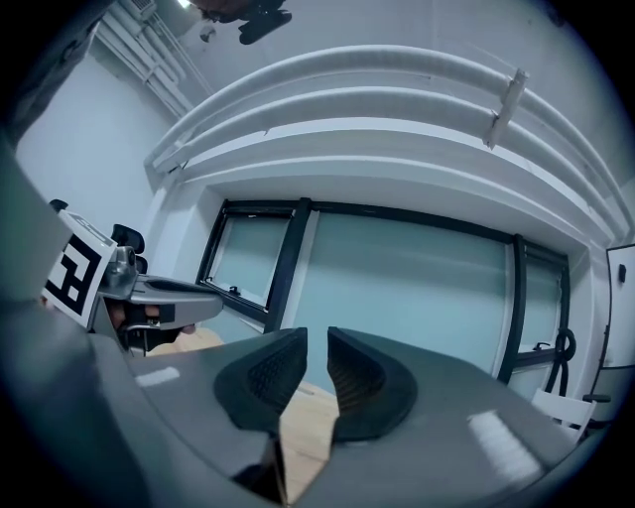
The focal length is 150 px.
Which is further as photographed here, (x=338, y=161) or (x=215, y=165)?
(x=215, y=165)

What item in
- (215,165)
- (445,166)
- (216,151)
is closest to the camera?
(445,166)

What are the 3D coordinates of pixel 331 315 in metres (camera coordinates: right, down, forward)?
(0.085, 0.384, 0.899)

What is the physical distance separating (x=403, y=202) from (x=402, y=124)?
1.439ft

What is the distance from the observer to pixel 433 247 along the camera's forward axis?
2.703 ft

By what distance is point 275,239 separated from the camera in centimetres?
114.3

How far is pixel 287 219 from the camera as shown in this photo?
1144 millimetres

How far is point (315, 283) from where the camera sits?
0.984 m

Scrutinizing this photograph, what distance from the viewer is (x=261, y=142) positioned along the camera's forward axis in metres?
0.828

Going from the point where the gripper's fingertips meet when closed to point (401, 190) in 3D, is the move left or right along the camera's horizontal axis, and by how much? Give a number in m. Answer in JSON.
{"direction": "right", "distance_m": 0.451}

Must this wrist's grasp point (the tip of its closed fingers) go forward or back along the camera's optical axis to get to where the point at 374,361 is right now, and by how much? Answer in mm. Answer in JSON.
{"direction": "back", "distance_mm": 44}

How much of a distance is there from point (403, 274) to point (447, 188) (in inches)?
21.34

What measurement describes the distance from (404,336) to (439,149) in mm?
1062

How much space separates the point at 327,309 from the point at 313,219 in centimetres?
63.7

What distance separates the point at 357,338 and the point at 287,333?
49 millimetres

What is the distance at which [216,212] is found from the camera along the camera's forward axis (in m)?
1.266

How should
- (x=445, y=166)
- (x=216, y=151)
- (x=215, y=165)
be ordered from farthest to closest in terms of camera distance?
(x=215, y=165) → (x=216, y=151) → (x=445, y=166)

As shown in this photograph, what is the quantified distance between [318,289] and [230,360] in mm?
930

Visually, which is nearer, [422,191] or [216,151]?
[422,191]

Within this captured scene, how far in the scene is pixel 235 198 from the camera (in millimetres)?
1274

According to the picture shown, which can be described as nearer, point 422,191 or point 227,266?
point 422,191

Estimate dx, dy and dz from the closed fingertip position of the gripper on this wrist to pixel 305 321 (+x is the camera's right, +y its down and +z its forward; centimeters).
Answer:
(-8.2, 39.7, 82.9)

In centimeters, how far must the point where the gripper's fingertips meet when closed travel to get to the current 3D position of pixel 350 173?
78.8

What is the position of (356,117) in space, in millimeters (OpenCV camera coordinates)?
(189, -676, 573)

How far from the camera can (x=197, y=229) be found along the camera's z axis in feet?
3.653

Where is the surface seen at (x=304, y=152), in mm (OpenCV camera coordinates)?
(-91, -648, 839)

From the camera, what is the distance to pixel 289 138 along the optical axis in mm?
771
